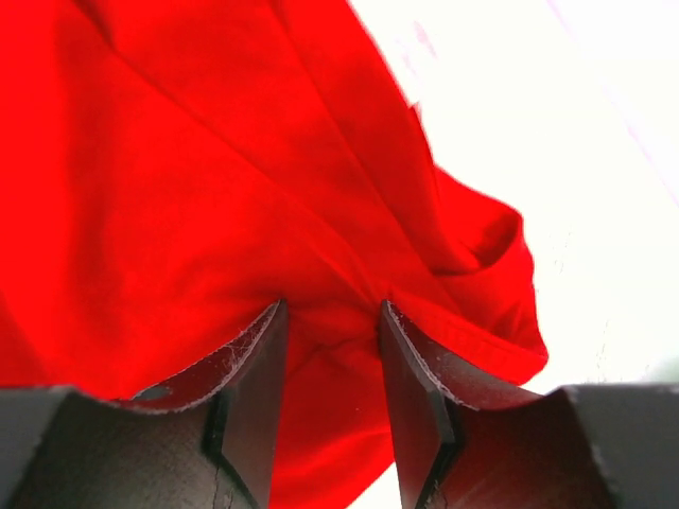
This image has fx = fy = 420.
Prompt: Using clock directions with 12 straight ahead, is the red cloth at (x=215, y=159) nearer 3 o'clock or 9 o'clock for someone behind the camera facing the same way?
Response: 9 o'clock

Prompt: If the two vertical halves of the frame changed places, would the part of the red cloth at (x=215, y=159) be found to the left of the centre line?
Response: No

